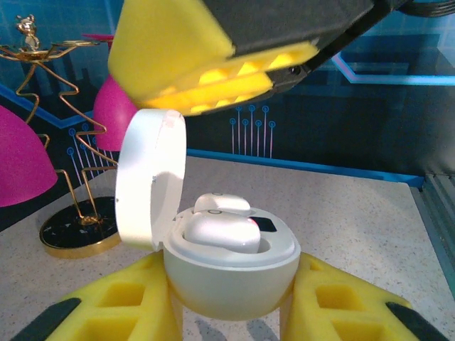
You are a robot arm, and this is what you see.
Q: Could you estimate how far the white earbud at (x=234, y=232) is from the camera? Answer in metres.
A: Roughly 0.070 m.
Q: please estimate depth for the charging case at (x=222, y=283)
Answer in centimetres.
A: Close to 6.3 cm.
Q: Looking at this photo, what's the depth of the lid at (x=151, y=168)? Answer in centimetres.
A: It's about 6.1 cm away.
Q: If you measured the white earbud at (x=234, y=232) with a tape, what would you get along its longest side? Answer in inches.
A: Roughly 0.8 in at its longest.
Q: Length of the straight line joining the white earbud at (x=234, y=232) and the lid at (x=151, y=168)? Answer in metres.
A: I get 0.026 m.
